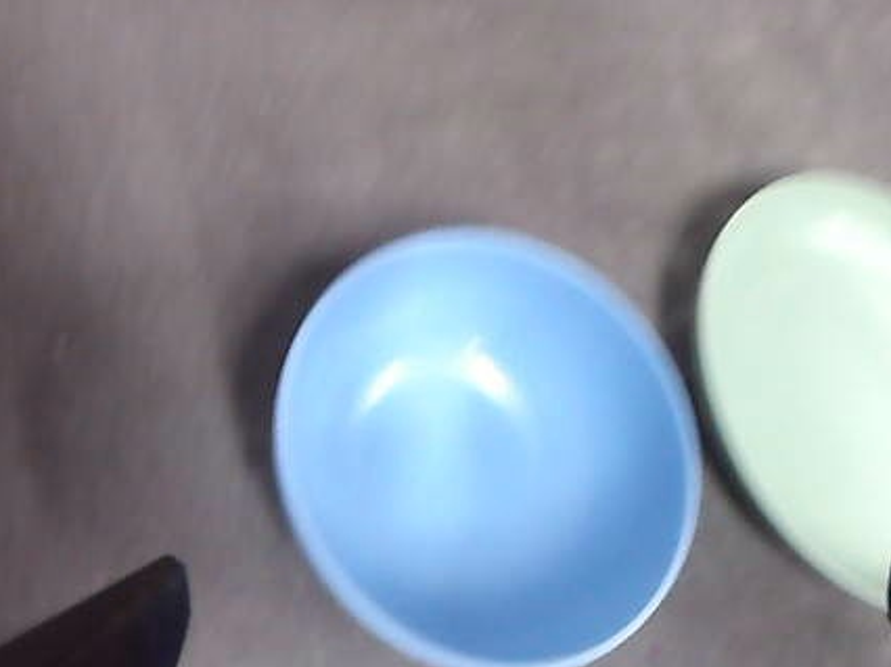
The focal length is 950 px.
### Which one's closer to the fingers, the bowl at [488, 442] or the green plate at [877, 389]?
bowl

